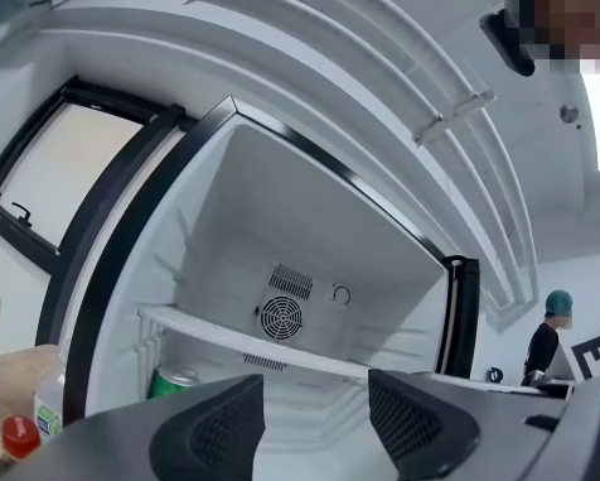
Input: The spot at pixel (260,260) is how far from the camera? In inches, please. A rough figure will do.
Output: 14 in
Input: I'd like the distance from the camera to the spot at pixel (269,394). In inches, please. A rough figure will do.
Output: 11 in
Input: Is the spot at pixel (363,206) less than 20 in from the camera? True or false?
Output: true
